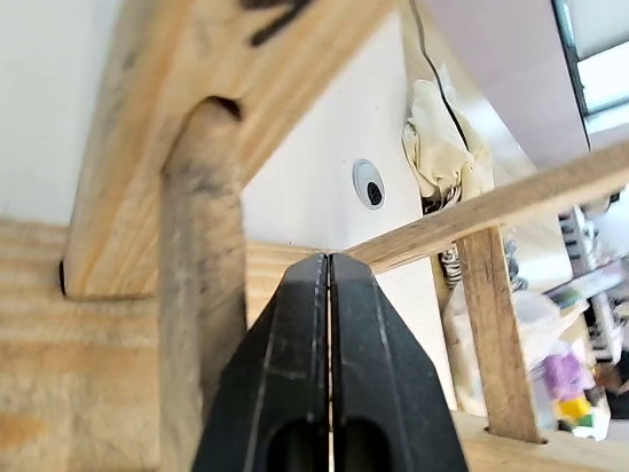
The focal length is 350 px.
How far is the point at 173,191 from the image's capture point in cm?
7.5

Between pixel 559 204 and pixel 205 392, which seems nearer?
pixel 205 392

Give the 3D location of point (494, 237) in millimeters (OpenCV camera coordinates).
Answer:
(90, 1, 172)

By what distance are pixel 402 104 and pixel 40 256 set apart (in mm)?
399

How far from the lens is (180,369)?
0.067 metres

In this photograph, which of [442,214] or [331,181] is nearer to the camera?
[442,214]

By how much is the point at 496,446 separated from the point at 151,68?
0.661 ft

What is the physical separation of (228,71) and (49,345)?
12.5cm

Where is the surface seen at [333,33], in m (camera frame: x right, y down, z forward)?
(0.004, -0.036, 0.065)

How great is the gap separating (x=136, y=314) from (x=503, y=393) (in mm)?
179

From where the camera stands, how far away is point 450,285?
43.6cm

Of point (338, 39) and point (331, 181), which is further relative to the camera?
point (331, 181)

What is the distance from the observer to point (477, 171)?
457 millimetres

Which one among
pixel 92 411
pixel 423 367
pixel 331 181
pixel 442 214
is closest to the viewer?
pixel 423 367

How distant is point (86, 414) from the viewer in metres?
0.130

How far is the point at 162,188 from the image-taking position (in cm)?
8.1

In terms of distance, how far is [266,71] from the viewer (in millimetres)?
68

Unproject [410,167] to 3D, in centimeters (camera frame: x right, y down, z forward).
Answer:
(11.3, -7.9, 41.0)

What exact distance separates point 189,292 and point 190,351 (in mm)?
11

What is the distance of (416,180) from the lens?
415 mm

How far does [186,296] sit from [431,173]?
1.368 feet

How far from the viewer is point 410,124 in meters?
0.430

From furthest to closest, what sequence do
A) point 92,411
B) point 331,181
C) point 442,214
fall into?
1. point 331,181
2. point 442,214
3. point 92,411
